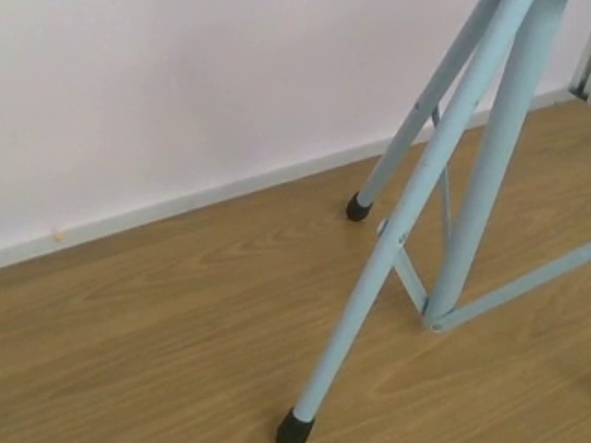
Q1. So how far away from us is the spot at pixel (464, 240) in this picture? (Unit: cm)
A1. About 45.8 cm.

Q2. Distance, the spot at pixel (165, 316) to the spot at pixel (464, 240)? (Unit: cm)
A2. About 21.7 cm.

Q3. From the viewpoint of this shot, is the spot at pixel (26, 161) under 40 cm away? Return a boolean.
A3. False

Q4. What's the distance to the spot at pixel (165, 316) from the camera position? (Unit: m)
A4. About 0.520 m.

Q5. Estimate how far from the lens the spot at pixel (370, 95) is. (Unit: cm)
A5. About 70.3 cm.

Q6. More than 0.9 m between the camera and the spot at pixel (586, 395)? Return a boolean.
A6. False

